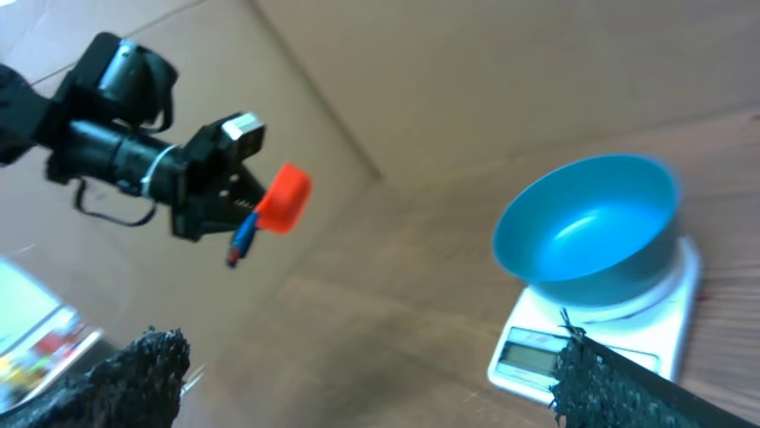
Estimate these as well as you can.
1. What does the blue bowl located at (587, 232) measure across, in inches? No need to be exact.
around 6 in
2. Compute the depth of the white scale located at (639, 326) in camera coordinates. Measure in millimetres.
around 325 mm
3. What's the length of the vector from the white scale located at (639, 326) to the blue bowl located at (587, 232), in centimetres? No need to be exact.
around 12 cm
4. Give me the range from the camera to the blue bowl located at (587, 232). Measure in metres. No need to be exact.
around 0.41 m
